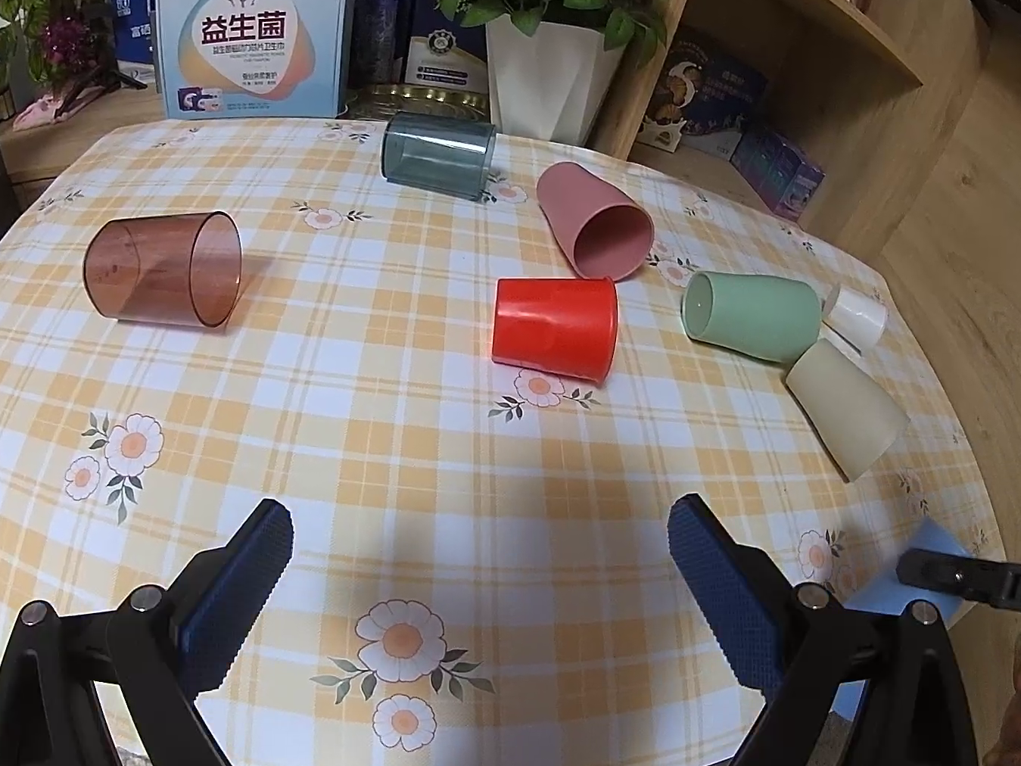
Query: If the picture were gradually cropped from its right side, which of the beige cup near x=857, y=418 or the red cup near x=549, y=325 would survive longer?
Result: the red cup
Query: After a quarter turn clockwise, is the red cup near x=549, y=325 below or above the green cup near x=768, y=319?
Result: above
